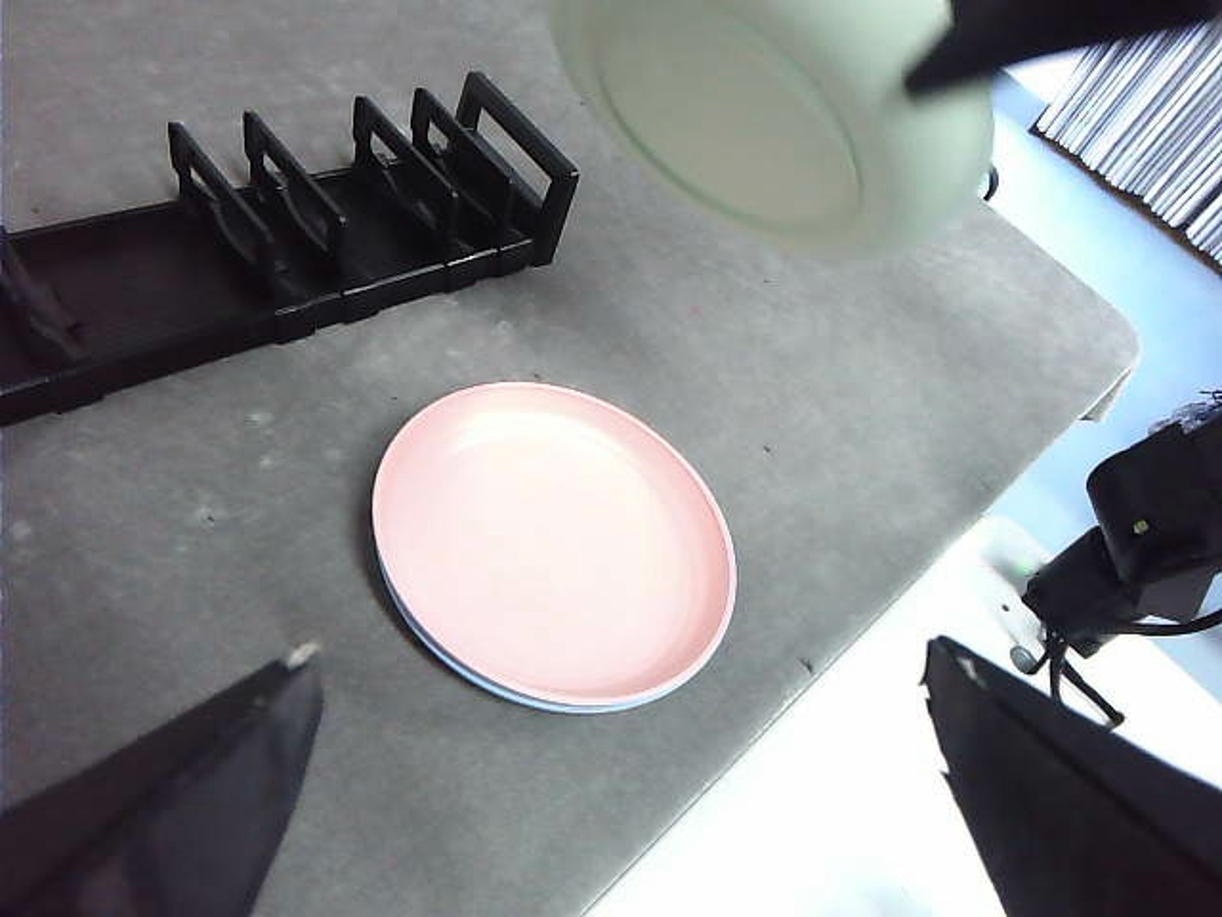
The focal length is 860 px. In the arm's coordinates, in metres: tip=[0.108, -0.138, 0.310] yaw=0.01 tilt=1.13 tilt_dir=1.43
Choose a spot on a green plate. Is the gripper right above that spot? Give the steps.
Green plate: at (772, 117)
Where the gripper would land: below the picture
Gap right in the picture ≈ 0.070 m
Gap up in the picture ≈ 0.268 m
Picture right, in the arm's axes = (cos(yaw), sin(yaw)) = (cos(0.01), sin(0.01)) = (1.000, 0.010)
Picture up, in the arm's axes = (-sin(yaw), cos(yaw)) = (-0.010, 1.000)
Move = gap right · picture right + gap up · picture up = 0.070 · (1.000, 0.010) + 0.268 · (-0.010, 1.000) = (0.067, 0.269) m
New position = tip + move = (0.108, -0.138) + (0.067, 0.269) = (0.175, 0.131) m
Length of the move = √(0.067² + 0.269²) = 0.277 m
Lined up (within 0.02 m)? 0.277 ≥ 0.02, so no
